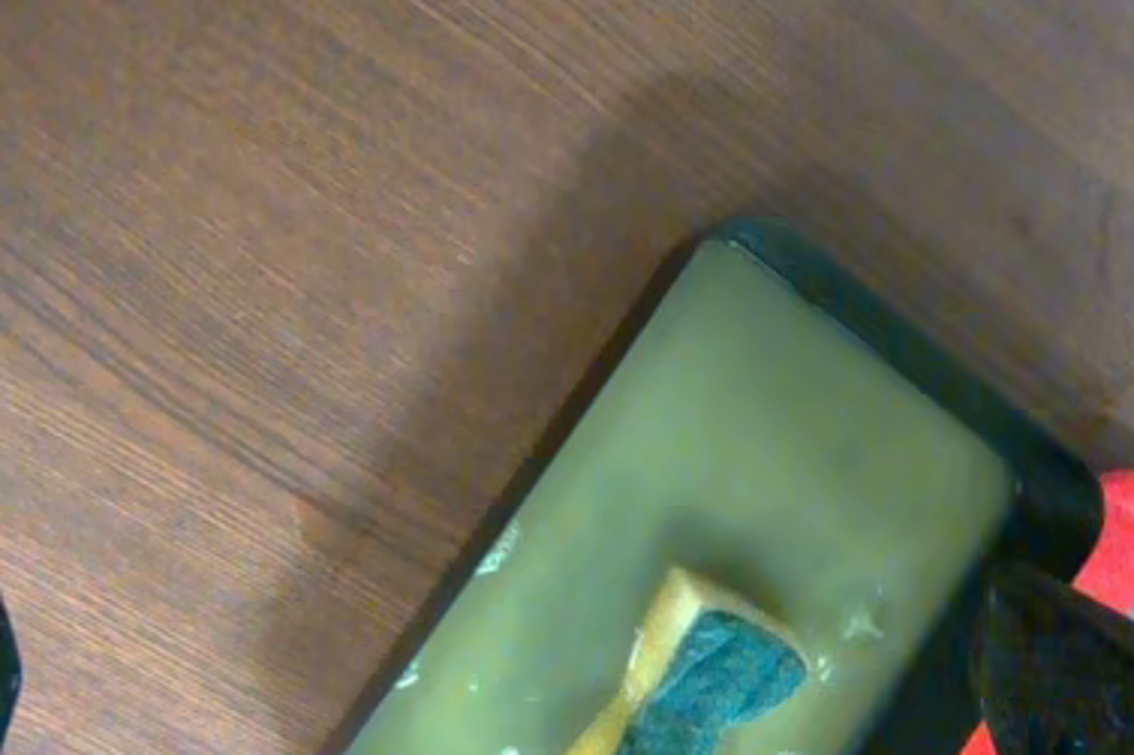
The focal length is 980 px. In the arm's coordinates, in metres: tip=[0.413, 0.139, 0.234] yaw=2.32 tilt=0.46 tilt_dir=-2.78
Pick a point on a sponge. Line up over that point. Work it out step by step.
Sponge: at (717, 669)
Going straight down, the gripper lands at: (367, 356)
Offset right in the picture: about 0.117 m
Offset up in the picture: about -0.106 m
Picture right, in the arm's axes = (cos(yaw), sin(yaw)) = (cos(2.32), sin(2.32)) = (-0.681, 0.732)
Picture up, in the arm's axes = (-sin(yaw), cos(yaw)) = (-0.732, -0.681)
Move = offset right * picture right + offset up * picture up = 0.117 * (-0.681, 0.732) + (-0.106) * (-0.732, -0.681) = (-0.002, 0.158) m
Goal = tip + move = (0.413, 0.139) + (-0.002, 0.158) = (0.411, 0.297) m
Length of the move = sqrt((-0.002)^2 + 0.158^2) = 0.158 m
Lined up already (within 0.02 m)? 0.158 >= 0.02, so no
